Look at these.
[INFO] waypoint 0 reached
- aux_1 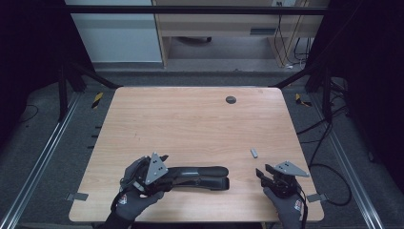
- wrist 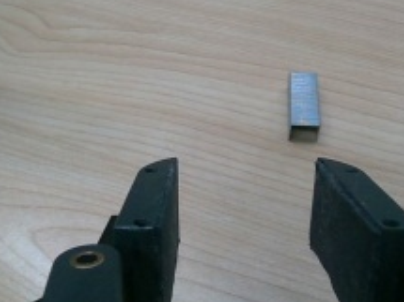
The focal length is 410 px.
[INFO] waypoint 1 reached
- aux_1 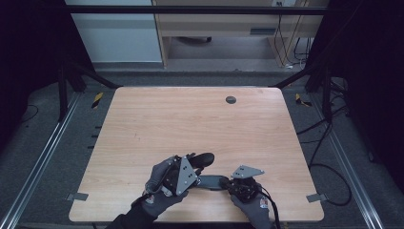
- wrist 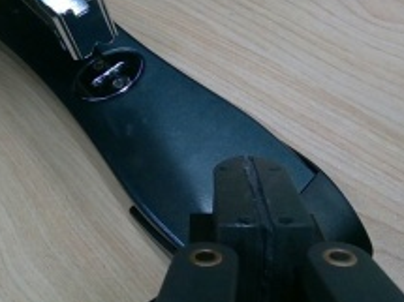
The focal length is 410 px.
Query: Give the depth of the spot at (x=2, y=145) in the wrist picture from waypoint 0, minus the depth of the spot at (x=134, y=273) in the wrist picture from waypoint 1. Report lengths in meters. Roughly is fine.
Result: 0.06 m
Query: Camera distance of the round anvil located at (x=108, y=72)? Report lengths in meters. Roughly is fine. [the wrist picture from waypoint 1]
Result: Roughly 0.15 m
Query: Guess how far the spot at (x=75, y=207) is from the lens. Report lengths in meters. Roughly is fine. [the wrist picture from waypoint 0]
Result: Roughly 0.16 m
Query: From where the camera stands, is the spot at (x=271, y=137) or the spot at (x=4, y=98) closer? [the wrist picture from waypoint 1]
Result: The spot at (x=271, y=137)
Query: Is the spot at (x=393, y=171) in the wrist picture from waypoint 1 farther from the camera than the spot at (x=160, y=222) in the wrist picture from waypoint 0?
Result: Yep
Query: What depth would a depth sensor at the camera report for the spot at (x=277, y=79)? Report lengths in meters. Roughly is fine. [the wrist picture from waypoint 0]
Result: Roughly 0.20 m
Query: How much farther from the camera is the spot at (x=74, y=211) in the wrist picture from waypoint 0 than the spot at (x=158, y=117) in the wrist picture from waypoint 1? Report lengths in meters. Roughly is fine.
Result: 0.02 m
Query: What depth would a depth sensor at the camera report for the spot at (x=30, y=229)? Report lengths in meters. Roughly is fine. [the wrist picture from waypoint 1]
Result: Roughly 0.14 m
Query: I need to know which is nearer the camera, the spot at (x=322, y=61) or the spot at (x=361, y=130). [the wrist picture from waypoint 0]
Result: The spot at (x=361, y=130)
